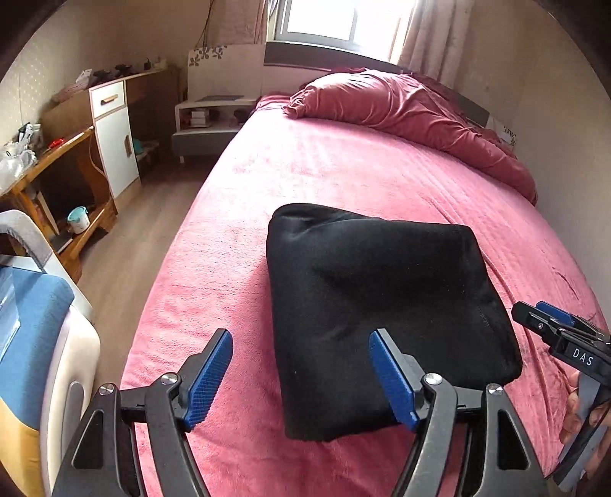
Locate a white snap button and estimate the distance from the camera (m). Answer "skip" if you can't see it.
skip

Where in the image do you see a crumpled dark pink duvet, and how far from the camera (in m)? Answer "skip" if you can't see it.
(412, 111), 0.757m

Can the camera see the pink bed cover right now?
Yep.

